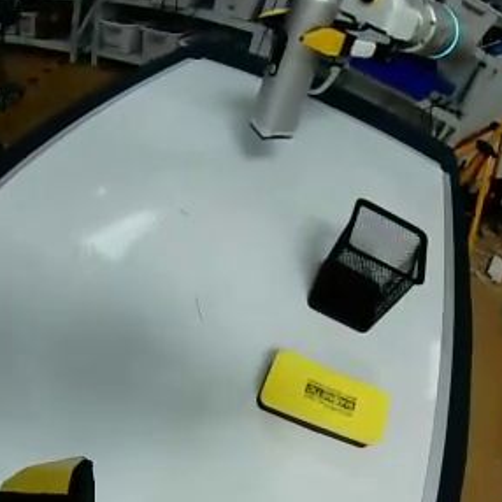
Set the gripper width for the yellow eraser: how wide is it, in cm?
5.2 cm.

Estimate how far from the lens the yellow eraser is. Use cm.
29.8 cm.

